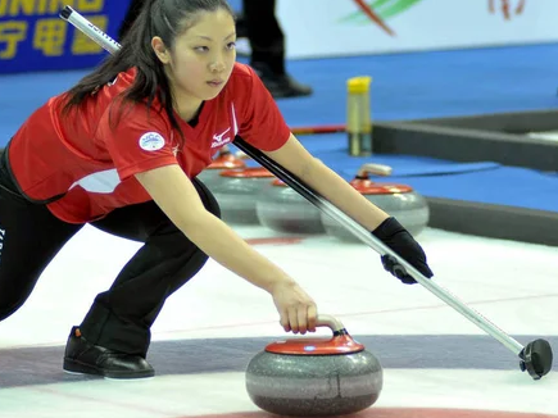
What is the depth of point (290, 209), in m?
10.664
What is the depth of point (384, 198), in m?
10.328
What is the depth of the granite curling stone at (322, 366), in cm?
608.2
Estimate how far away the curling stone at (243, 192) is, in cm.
1119.5
